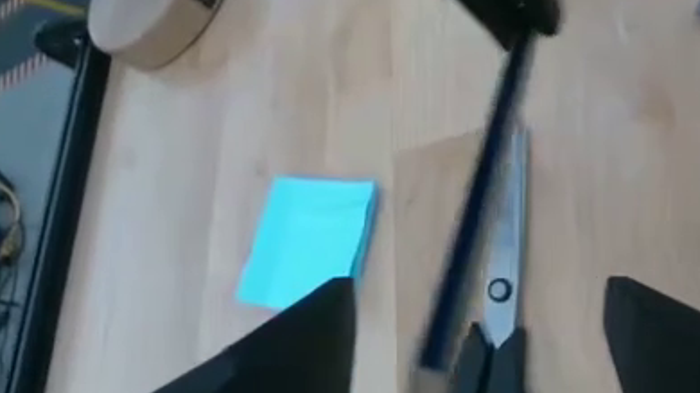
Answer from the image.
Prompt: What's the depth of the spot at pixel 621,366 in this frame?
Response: 9.3 cm

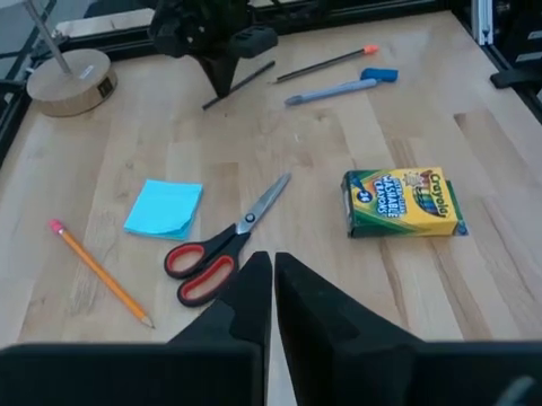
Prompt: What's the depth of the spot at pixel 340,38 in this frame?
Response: 61.4 cm

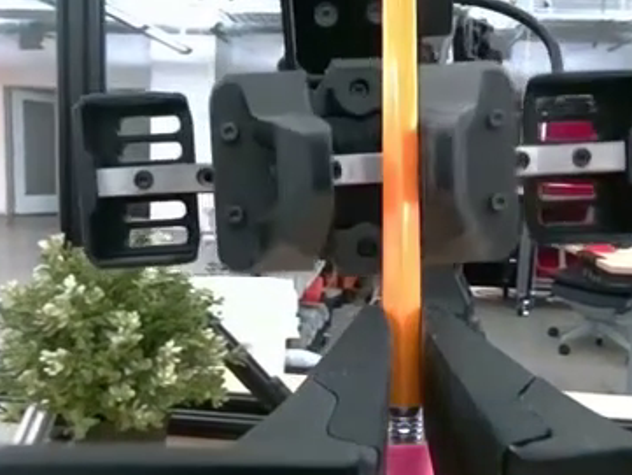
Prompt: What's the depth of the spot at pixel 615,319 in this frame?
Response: 311.5 cm

